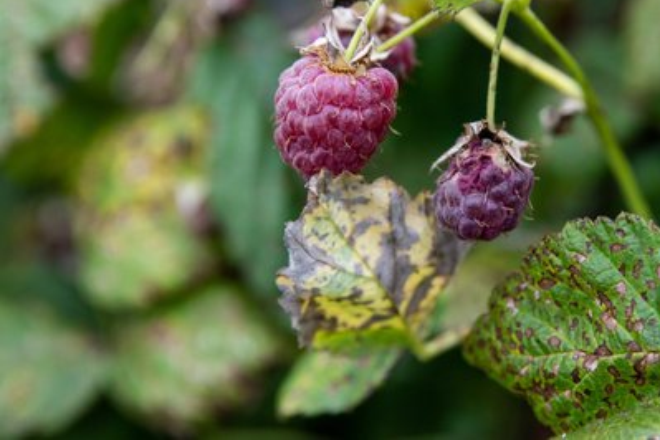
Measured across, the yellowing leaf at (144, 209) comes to 0.031 meters.
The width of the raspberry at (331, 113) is 0.019 meters.
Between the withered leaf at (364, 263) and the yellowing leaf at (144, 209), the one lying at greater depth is the yellowing leaf.
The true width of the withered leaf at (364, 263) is 0.030 meters.
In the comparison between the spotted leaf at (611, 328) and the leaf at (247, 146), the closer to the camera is the spotted leaf.
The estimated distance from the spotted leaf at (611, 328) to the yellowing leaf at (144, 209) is 0.196 meters.
